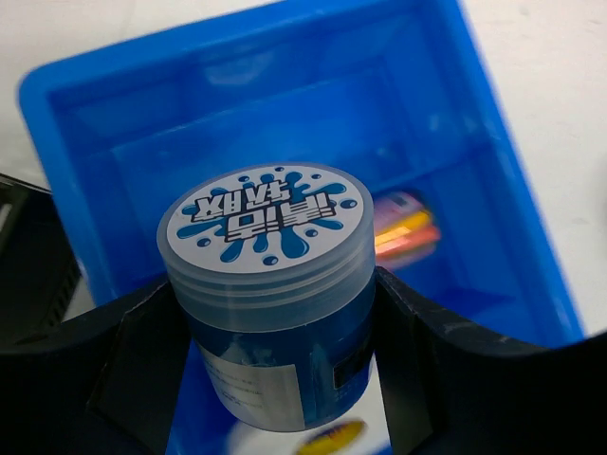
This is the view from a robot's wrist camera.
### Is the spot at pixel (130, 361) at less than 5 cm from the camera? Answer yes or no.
no

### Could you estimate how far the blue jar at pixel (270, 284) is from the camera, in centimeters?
8.6 cm

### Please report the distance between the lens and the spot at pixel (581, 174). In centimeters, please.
28.5 cm

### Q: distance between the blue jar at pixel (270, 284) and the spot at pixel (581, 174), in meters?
0.307 m

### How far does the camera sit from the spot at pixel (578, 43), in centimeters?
29.1 cm

